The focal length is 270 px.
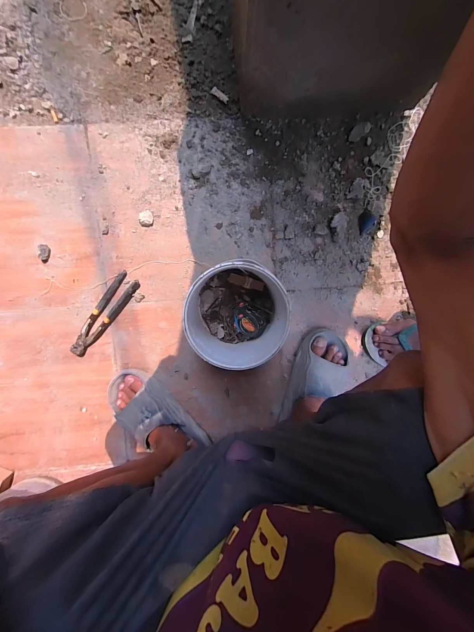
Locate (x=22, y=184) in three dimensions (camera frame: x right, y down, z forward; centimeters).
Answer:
(-47.5, -29.1, 59.6)

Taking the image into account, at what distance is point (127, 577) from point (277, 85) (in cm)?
70.9

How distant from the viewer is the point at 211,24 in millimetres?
555

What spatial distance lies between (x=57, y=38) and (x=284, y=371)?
84.2cm

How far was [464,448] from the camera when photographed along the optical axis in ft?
0.534

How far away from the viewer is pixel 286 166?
61.1 cm

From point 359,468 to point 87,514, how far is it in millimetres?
250

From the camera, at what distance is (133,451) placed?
67.1 centimetres

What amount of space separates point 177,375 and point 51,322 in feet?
1.041

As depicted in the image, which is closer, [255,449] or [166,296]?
[255,449]

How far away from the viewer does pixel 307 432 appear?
0.348 m

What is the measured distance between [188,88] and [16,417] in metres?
0.852

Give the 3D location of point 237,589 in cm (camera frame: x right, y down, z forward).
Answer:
(0.1, 23.8, 23.4)

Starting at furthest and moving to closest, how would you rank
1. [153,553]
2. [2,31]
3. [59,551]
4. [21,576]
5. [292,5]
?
[2,31] → [292,5] → [153,553] → [59,551] → [21,576]

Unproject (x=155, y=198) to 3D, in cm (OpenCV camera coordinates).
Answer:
(-18.4, -26.7, 60.9)

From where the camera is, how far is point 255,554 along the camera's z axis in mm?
257

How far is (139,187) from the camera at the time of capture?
604 mm

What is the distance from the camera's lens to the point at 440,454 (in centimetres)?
17.8

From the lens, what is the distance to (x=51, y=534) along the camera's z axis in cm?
20.9

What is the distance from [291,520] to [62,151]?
0.781 m

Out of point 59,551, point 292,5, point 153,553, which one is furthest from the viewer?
point 292,5

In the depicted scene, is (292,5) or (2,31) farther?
(2,31)

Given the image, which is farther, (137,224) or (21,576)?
(137,224)
